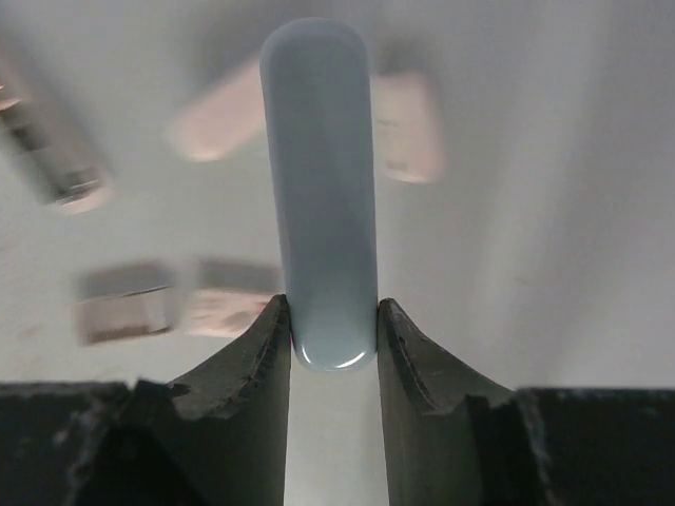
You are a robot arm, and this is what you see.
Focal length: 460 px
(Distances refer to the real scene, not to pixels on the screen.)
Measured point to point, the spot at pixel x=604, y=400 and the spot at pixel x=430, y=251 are 11.3 inches apart.
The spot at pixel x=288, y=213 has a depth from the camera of 4.9 inches.
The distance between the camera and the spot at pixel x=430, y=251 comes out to 12.5 inches.
